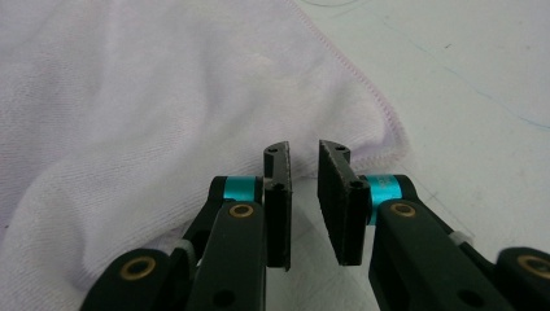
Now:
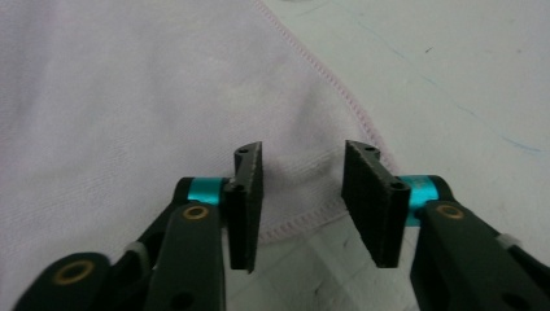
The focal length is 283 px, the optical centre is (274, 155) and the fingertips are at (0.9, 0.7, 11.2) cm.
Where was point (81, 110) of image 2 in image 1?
[144, 93]
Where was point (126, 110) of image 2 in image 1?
[184, 95]
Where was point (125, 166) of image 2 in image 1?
[182, 141]
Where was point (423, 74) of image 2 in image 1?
[444, 65]
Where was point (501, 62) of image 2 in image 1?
[513, 56]
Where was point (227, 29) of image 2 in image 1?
[271, 32]
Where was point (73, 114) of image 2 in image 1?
[137, 96]
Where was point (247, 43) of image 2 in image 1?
[287, 45]
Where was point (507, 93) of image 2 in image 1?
[520, 81]
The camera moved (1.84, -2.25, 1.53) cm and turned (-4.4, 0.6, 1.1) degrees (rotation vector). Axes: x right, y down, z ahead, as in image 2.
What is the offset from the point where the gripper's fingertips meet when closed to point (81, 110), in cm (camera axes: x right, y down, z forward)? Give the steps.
Match in image 1: (144, 93)
Lens distortion: small
Corrected for the turn = (144, 93) rotated by (4.4, -0.6, -1.1) degrees = (136, 72)
Disparity in x = 136 - 81 = 55 px
Pixels from centre = 136 - 274 = -138 px
Depth = (focal length * move right - pixels from centre * move ahead) / disparity = (283 * 1.84 - (-138) * 1.53) / 55 = (520.72 - (-211.14)) / 55 = 731.86 / 55 = 13.3 cm
Right of the camera = (x - centre x) * depth / focal length = (81 - 274) * 13.3 / 283 = -9.1 cm
Down from the camera = (y - centre y) * depth / focal length = (110 - 155) * 13.3 / 283 = -2.1 cm
From the fingertips = (right, down, depth) - fingertips = (-9.1, -2.1, 13.3) - (0.9, 0.7, 11.2) = (-10.0, -2.8, 2.1) cm
Would closing now pinch that exact spot? no
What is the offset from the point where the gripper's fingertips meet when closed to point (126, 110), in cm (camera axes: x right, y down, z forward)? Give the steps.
Match in image 1: (184, 95)
Lens distortion: small
Corrected for the turn = (184, 95) rotated by (4.4, -0.6, -1.1) degrees = (178, 73)
Disparity in x = 178 - 126 = 52 px
Pixels from centre = 178 - 274 = -96 px
Depth = (focal length * move right - pixels from centre * move ahead) / disparity = (283 * 1.84 - (-96) * 1.53) / 52 = (520.72 - (-146.88)) / 52 = 667.6 / 52 = 12.8 cm
Right of the camera = (x - centre x) * depth / focal length = (126 - 274) * 12.8 / 283 = -6.7 cm
Down from the camera = (y - centre y) * depth / focal length = (110 - 155) * 12.8 / 283 = -2.0 cm
From the fingertips = (right, down, depth) - fingertips = (-6.7, -2.0, 12.8) - (0.9, 0.7, 11.2) = (-7.6, -2.7, 1.6) cm
Would closing now pinch that exact spot? no
